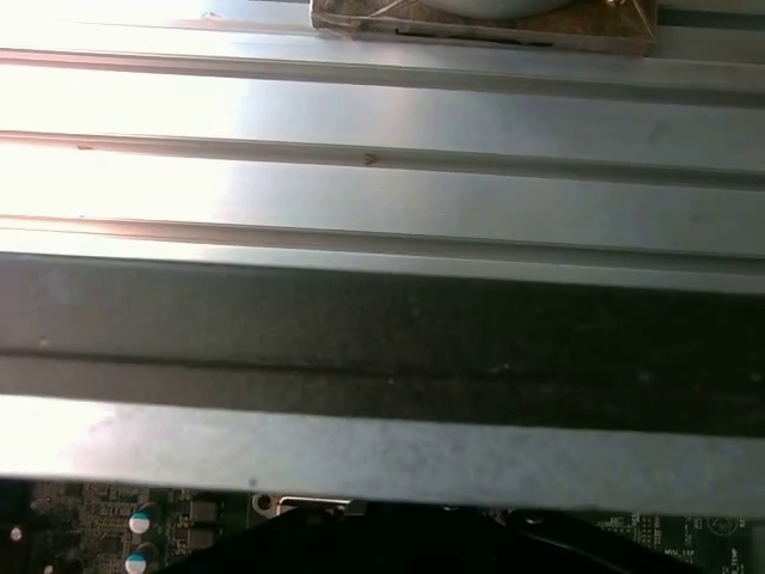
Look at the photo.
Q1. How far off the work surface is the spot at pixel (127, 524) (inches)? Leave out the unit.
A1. 0.8

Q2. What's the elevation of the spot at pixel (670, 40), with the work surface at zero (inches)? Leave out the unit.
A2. 0.0

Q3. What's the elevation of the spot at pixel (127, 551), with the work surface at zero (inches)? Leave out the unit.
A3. 0.9

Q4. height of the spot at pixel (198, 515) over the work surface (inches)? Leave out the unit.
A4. 1.0

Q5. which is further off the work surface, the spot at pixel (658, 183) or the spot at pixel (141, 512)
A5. spot at pixel (141, 512)

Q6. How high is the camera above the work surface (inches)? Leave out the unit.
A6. 8.3

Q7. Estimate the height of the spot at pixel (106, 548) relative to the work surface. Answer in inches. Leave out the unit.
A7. 0.9

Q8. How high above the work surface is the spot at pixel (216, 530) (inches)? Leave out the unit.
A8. 1.0

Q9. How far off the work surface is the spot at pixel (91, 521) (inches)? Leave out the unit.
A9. 0.9

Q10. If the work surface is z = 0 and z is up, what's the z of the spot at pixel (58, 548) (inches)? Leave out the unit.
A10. 0.9

